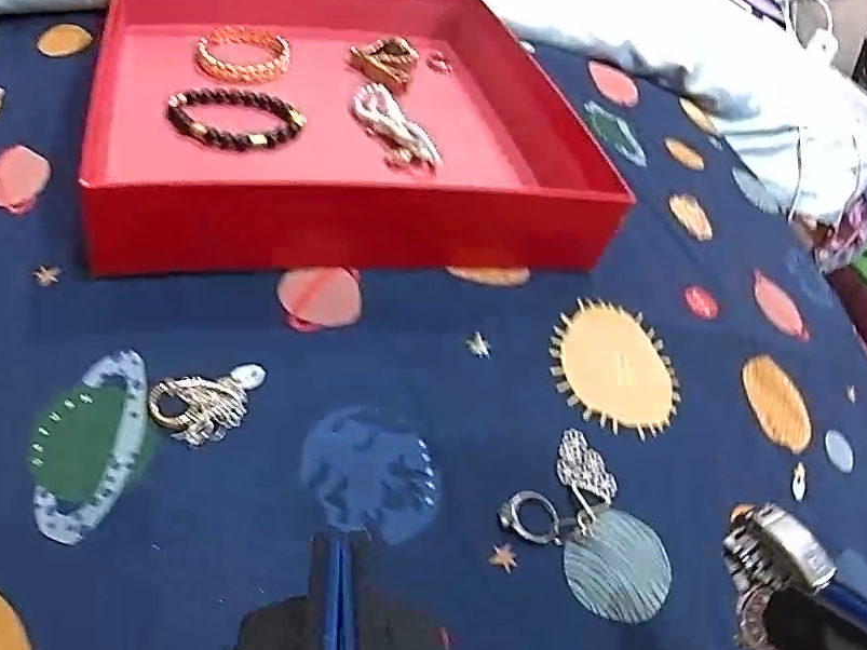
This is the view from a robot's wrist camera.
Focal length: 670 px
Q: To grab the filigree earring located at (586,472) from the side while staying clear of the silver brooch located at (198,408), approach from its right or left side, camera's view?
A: right
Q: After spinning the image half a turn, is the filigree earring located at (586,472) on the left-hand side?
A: yes
